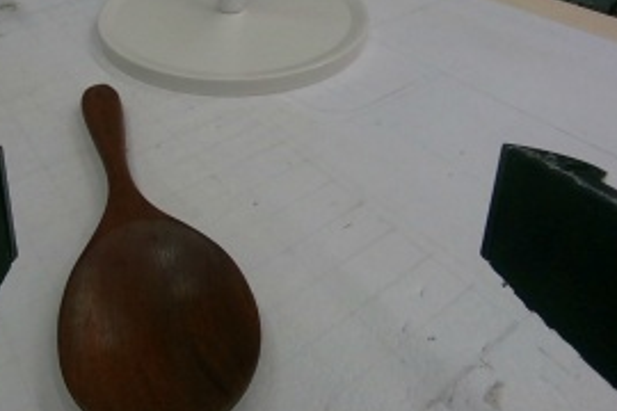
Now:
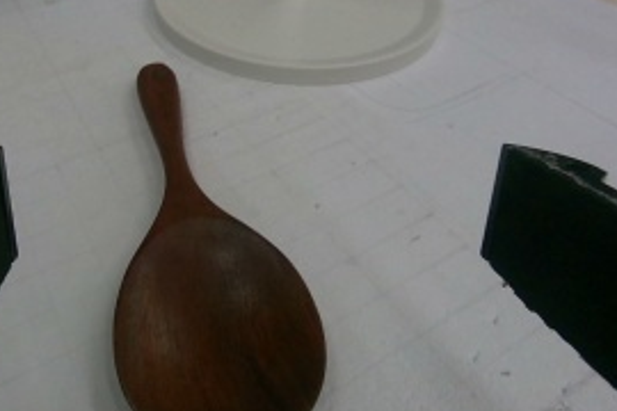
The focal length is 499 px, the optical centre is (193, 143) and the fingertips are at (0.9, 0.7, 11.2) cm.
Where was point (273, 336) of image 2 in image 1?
[212, 325]
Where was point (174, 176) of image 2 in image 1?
[117, 184]
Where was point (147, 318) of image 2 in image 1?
[91, 317]
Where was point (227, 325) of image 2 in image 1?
[169, 318]
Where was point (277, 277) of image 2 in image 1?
[217, 270]
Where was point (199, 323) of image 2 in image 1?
[142, 317]
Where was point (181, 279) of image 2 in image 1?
[124, 279]
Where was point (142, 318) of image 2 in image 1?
[86, 318]
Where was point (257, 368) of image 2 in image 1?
[197, 354]
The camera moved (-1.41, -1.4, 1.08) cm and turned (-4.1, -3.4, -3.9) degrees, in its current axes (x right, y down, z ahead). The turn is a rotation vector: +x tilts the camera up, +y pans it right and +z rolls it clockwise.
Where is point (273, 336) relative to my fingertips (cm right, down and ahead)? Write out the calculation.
Same point in image 1: (212, 325)
Lens distortion: small
With the camera's turn undone = (212, 325) rotated by (4.1, 3.4, 3.9) degrees = (230, 288)
Parallax in y = 288 - 336 = -48 px
Pixels from centre = 288 - 143 = 145 px
Depth = (focal length · move down - pixels from centre · move ahead) / parallax = (499 · (-1.4) - 145 · 1.08) / (-48) = (-698.6 - 156.6) / (-48) = -855.2 / (-48) = 17.8 cm
Right of the camera = (x - centre x) · depth / focal length = (273 - 193) · 17.8 / 499 = 2.9 cm
Down from the camera = (y - centre y) · depth / focal length = (336 - 143) · 17.8 / 499 = 6.9 cm
Offset = (right, down, depth) - fingertips = (2.9, 6.9, 17.8) - (0.9, 0.7, 11.2) = (2.0, 6.2, 6.6) cm
If I closed now, would that point be between the fingertips? no
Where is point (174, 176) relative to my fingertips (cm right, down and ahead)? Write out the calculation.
Same point in image 1: (117, 184)
Lens distortion: small
With the camera's turn undone = (117, 184) rotated by (4.1, 3.4, 3.9) degrees = (146, 144)
Parallax in y = 144 - 176 = -32 px
Pixels from centre = 144 - 143 = 1 px
Depth = (focal length · move down - pixels from centre · move ahead) / parallax = (499 · (-1.4) - 1 · 1.08) / (-32) = (-698.6 - 1.08) / (-32) = -699.68 / (-32) = 21.9 cm
Right of the camera = (x - centre x) · depth / focal length = (174 - 193) · 21.9 / 499 = -0.8 cm
Down from the camera = (y - centre y) · depth / focal length = (176 - 143) · 21.9 / 499 = 1.4 cm
Offset = (right, down, depth) - fingertips = (-0.8, 1.4, 21.9) - (0.9, 0.7, 11.2) = (-1.7, 0.7, 10.7) cm
If I closed now, would that point be between the fingertips? no
